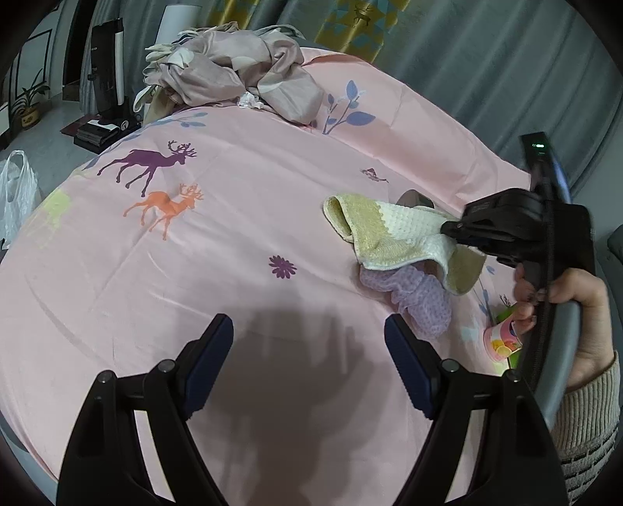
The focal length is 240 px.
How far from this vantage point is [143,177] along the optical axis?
0.194m

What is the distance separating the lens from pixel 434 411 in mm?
56

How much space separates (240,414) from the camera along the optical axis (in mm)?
119

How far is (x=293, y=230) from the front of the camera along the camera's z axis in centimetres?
23.8

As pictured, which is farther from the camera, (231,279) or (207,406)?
(231,279)

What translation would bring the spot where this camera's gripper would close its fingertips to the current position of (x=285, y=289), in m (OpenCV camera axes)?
(-0.021, -0.007, 0.062)

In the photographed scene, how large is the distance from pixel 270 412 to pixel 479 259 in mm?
255

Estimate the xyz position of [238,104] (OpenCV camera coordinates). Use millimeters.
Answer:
(-145, -296, 385)

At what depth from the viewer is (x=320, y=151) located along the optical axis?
381 mm

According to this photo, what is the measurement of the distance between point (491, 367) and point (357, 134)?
0.527 m

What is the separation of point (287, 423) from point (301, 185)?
258mm

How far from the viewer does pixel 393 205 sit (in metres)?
0.271

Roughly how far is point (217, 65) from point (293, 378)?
1.572 ft

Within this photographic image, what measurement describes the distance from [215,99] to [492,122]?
43.32 inches

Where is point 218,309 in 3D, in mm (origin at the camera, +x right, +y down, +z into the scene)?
(-67, 39, 158)

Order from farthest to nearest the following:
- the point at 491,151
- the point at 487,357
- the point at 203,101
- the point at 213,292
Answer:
the point at 491,151 → the point at 203,101 → the point at 487,357 → the point at 213,292

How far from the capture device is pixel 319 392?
148mm

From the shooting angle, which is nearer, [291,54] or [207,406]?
[207,406]

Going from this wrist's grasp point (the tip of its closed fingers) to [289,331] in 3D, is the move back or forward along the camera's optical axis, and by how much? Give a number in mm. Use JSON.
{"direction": "forward", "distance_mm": 40}

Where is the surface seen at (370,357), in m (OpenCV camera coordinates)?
(0.048, 0.085, 0.182)

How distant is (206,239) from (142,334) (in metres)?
0.095

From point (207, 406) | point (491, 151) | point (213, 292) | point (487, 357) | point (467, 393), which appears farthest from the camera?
point (491, 151)

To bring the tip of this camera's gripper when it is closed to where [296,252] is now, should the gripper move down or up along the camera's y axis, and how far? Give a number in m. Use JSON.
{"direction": "up", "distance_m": 0.037}

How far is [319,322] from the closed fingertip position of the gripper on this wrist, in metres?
0.058

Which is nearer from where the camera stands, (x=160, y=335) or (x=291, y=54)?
(x=160, y=335)

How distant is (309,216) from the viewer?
26.2cm

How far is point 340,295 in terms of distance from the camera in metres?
0.210
